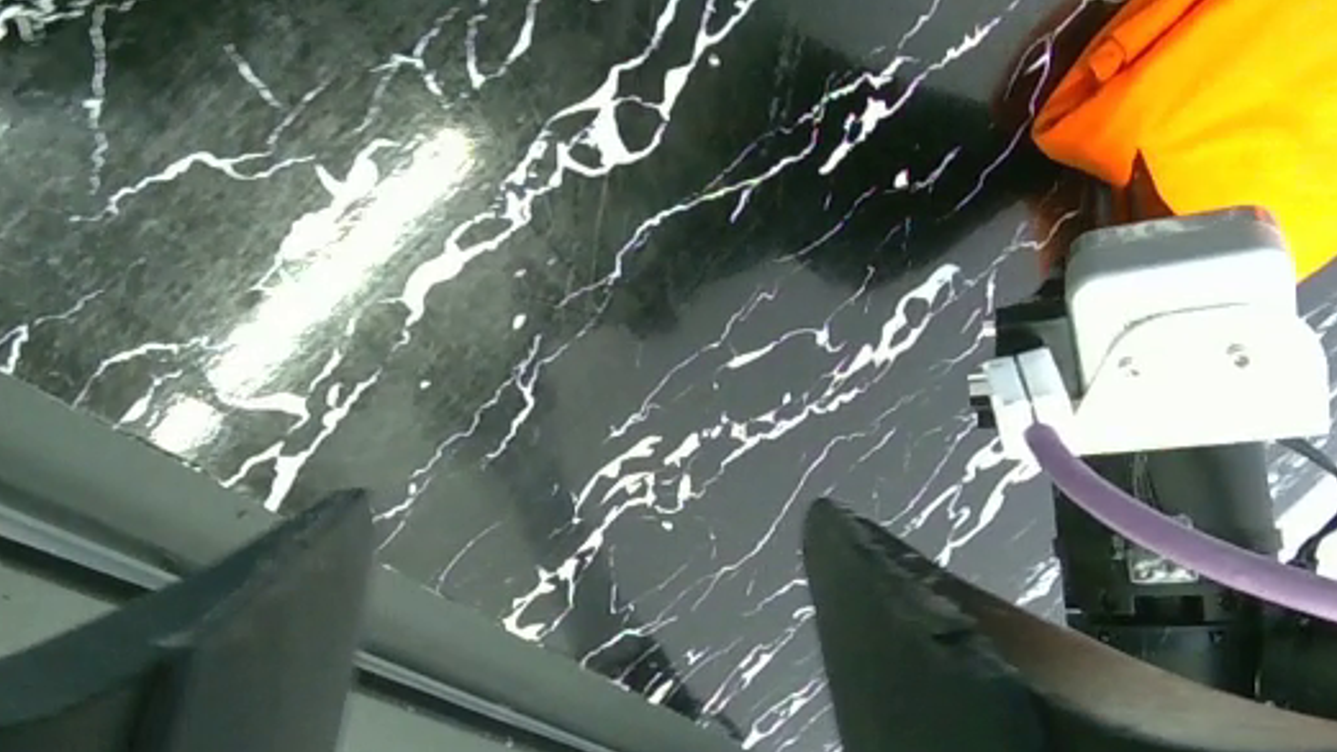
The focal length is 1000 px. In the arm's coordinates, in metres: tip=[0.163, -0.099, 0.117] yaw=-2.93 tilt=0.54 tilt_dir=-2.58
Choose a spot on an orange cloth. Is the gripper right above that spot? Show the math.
Orange cloth: at (1256, 75)
Going straight down, the gripper lands at: (351, 198)
Offset right in the picture ≈ 0.305 m
Offset up in the picture ≈ -0.018 m, ignoring height (the point only appears above the landing spot because of the viewpoint)
Picture right, in the arm's axes = (cos(yaw), sin(yaw)) = (cos(-2.93), sin(-2.93)) = (-0.978, -0.210)
Picture up, in the arm's axes = (-sin(yaw), cos(yaw)) = (0.210, -0.978)
Move = offset right · picture right + offset up · picture up = 0.305 · (-0.978, -0.210) + (-0.018) · (0.210, -0.978) = (-0.302, -0.046) m
Goal = tip + move = (0.163, -0.099) + (-0.302, -0.046) = (-0.139, -0.145) m
Distance to move = √((-0.302)² + (-0.046)²) = 0.305 m
Lined up (within 0.02 m)? 0.305 ≥ 0.02, so no
